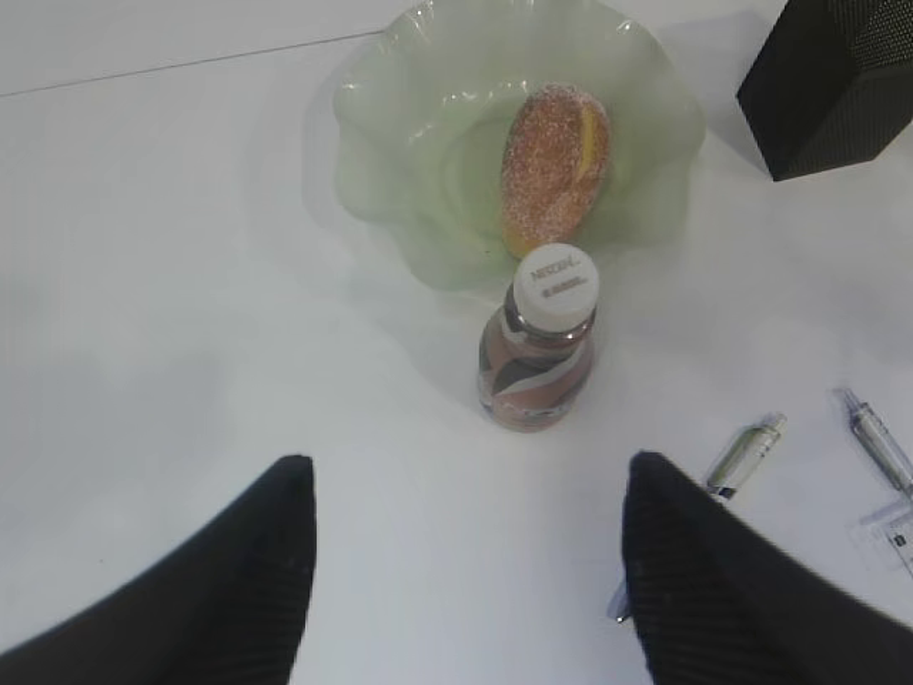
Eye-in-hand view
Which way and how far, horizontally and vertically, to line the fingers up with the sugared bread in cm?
Shift it 4.8cm right and 1.3cm up.
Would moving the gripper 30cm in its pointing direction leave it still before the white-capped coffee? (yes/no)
no
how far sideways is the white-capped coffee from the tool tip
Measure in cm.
Maybe 3.1cm right.
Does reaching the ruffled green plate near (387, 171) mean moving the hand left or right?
The answer is left.
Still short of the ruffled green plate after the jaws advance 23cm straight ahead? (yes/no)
yes
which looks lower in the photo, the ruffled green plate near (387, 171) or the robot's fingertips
In the photo, the robot's fingertips appear lower than the ruffled green plate near (387, 171).
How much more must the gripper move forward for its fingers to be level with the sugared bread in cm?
Around 30.0cm forward.
